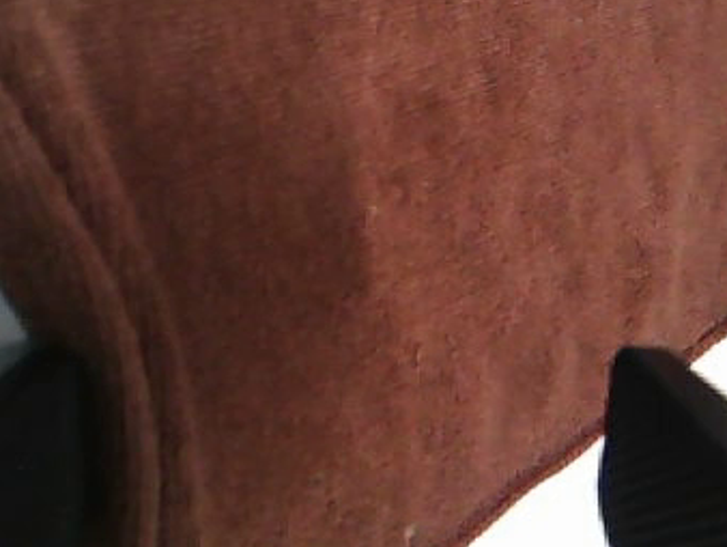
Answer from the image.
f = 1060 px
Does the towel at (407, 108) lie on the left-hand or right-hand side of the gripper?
right
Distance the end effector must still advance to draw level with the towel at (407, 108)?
The towel at (407, 108) is 1.8 inches ahead.
